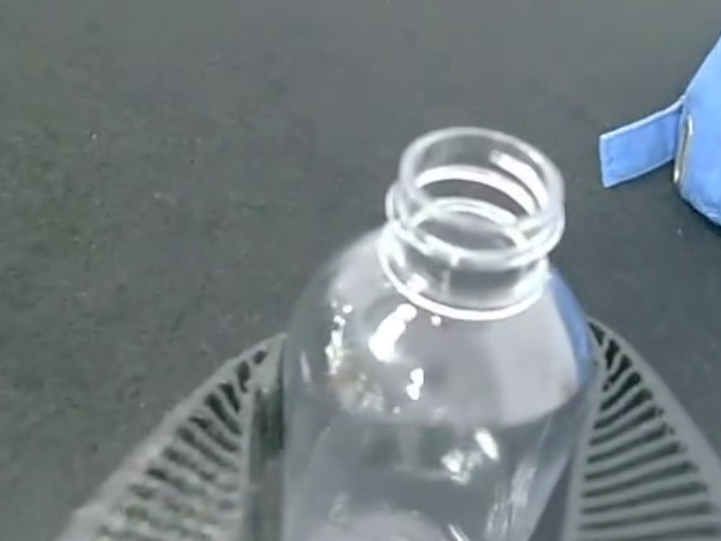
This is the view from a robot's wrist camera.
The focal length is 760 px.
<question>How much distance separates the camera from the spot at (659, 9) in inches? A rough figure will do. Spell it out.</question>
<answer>Twelve inches.</answer>
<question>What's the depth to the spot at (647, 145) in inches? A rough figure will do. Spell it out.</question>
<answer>Ten inches.</answer>
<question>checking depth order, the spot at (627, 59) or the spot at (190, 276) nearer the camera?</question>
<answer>The spot at (190, 276).</answer>
